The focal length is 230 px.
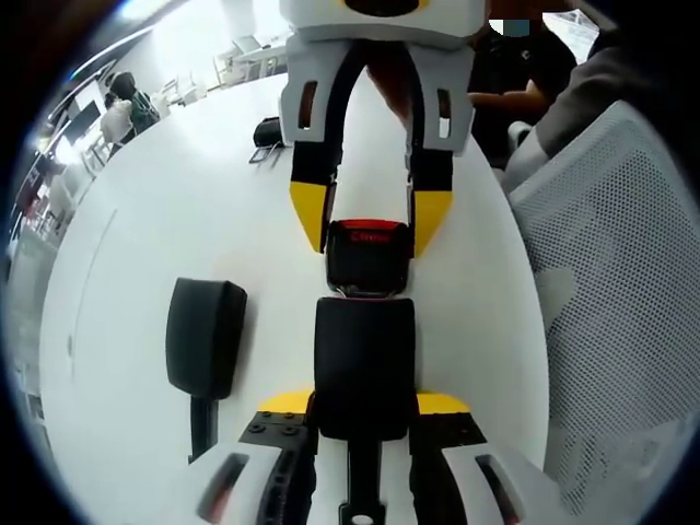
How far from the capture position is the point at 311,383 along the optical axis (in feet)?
0.407

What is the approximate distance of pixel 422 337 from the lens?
0.136 meters

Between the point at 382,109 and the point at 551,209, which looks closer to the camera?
the point at 551,209

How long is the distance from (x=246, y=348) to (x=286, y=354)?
0.028 meters

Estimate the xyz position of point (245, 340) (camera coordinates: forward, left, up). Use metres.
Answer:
(0.133, 0.074, -0.041)

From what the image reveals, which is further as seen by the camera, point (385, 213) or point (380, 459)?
point (385, 213)

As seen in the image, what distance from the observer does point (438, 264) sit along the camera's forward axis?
0.156m

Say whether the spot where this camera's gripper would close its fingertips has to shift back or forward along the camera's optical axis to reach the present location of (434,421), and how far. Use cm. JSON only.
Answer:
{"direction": "back", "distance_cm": 4.5}

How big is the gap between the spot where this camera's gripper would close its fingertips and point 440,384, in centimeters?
4.6

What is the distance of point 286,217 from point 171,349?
0.128m

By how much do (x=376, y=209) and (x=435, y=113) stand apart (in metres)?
0.093

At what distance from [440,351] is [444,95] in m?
0.145

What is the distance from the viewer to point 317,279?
150 millimetres

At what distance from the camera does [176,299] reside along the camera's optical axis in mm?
114

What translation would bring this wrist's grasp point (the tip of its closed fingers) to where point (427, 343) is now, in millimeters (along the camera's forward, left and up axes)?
(19, -37, 18)

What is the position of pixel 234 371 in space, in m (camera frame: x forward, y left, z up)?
(0.124, 0.081, -0.060)

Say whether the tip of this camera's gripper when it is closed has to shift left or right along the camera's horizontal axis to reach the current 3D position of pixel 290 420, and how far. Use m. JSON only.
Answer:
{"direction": "left", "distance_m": 0.029}

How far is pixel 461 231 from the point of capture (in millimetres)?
168

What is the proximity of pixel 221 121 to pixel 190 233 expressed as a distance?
0.234 m

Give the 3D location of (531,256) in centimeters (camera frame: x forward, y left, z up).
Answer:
(17.5, -16.0, 2.0)

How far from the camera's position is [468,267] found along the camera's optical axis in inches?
6.11

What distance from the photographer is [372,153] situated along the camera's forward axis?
203 mm

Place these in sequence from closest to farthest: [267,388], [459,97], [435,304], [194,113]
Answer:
[459,97], [267,388], [435,304], [194,113]

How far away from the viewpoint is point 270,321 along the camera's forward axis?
139 millimetres

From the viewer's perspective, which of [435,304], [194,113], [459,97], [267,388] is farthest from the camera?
[194,113]

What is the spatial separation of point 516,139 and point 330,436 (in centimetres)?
73.4

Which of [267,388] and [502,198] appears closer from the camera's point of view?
[267,388]
